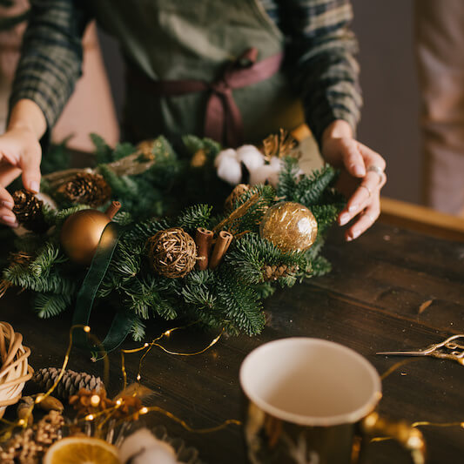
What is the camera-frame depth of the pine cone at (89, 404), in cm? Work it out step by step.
Opposite edges: (68, 403), (114, 403)
Actual span across the view: about 4.7 cm
Span in pixels = 114 - 68 = 46 px
Focal length: about 510 px
Distance = focal length * actual span / span in pixels = 510 * 4.7 / 46 = 52.1 cm
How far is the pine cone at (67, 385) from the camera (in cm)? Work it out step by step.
Opposite edges: (32, 377), (103, 388)
Actual span across the view: about 7.8 cm
Span in pixels = sqrt((103 - 32)^2 + (388 - 377)^2) = 72 px
Distance = focal length * actual span / span in pixels = 510 * 7.8 / 72 = 55.2 cm
